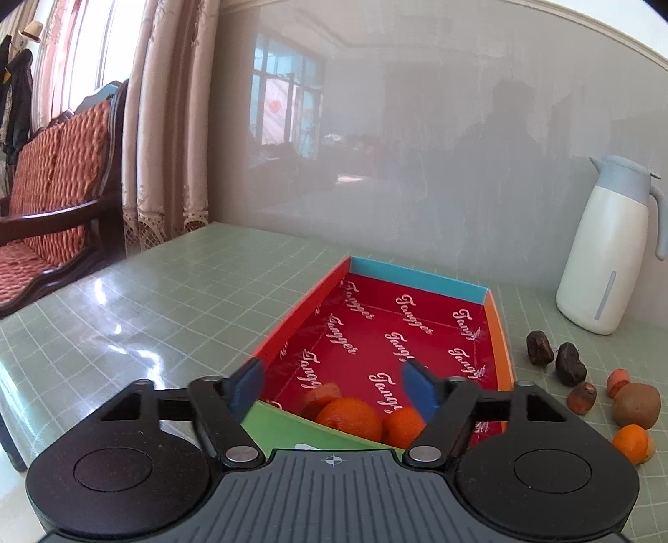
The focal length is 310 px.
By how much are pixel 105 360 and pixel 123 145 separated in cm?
53.8

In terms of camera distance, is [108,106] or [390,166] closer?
[390,166]

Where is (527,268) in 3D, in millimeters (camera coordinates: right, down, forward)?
(347, -36, 480)

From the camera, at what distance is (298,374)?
0.255 metres

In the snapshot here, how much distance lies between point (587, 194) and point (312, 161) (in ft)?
1.698

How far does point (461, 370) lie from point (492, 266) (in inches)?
11.98

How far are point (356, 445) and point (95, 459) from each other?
116 millimetres

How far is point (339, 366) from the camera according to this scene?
26.9cm

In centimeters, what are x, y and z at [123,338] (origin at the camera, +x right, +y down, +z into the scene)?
(-21.0, 5.0, 25.8)

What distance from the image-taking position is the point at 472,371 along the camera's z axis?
0.896ft

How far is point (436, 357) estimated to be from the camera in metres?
0.291

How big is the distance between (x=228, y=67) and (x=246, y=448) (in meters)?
0.753

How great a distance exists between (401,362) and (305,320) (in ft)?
0.320

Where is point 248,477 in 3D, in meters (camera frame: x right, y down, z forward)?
(-0.017, 0.038, 0.052)

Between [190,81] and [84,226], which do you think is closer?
[190,81]

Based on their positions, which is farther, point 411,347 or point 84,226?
point 84,226

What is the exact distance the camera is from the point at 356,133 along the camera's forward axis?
1.693ft

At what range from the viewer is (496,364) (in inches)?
8.71

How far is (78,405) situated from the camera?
0.564 ft

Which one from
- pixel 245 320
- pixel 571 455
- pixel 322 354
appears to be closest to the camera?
pixel 571 455

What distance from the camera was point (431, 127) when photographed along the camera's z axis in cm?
46.3

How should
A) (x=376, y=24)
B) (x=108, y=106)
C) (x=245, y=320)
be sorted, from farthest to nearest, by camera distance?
(x=108, y=106)
(x=376, y=24)
(x=245, y=320)

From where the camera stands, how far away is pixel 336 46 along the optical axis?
459mm
